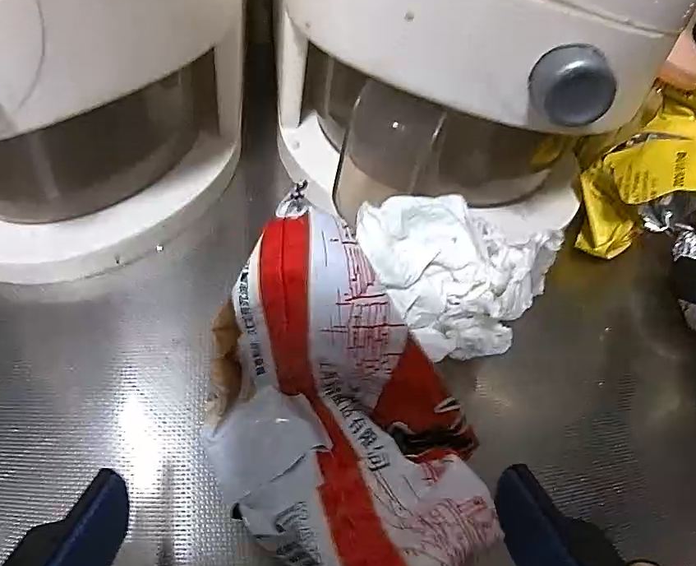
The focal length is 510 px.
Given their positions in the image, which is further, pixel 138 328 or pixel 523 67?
pixel 138 328

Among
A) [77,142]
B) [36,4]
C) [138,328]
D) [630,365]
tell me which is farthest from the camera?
[630,365]

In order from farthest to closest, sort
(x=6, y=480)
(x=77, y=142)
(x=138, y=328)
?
1. (x=138, y=328)
2. (x=77, y=142)
3. (x=6, y=480)

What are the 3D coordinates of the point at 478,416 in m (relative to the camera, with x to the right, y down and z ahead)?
(0.045, 0.045, 0.165)

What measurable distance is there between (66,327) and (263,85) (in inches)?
6.70

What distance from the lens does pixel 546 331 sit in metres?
0.192

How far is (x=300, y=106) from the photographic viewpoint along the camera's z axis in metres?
0.215

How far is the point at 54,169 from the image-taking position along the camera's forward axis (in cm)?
15.3

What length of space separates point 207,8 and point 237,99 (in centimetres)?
6.6

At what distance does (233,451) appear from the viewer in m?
0.116

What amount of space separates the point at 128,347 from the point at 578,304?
0.180m

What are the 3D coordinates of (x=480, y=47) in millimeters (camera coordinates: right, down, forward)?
(37, -66, 127)

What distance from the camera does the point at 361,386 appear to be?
12.8cm

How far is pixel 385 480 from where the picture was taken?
0.368 ft

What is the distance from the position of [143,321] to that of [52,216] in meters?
0.057

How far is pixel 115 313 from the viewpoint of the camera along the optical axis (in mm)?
169

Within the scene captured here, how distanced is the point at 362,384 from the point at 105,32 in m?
0.118

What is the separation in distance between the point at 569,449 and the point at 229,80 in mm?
192

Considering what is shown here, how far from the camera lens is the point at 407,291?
0.156 meters

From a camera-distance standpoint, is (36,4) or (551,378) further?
(551,378)

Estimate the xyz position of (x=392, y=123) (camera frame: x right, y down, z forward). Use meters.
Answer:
(0.015, -0.053, 0.163)

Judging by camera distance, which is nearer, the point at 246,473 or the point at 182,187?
the point at 246,473

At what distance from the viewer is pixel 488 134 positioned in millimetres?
165
